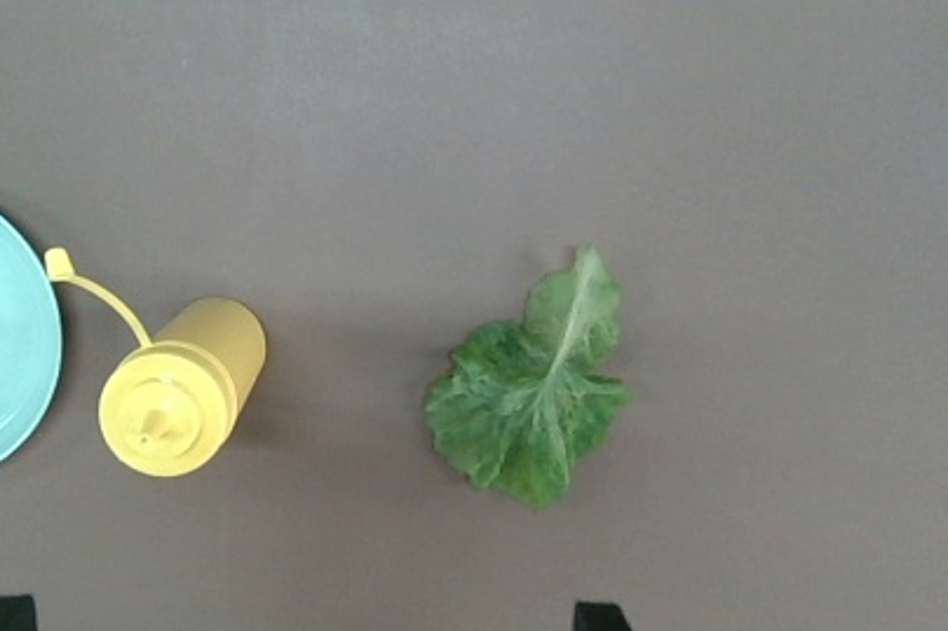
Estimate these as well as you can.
Prompt: In the camera's view, which way would the yellow plastic squeeze bottle at (172, 397) need to slide to line up with the leaf: right or left?
Response: Right.

Prompt: Counting the yellow plastic squeeze bottle at (172, 397) and the leaf, how many lie further right in the image than the leaf: none or one?
Response: None.

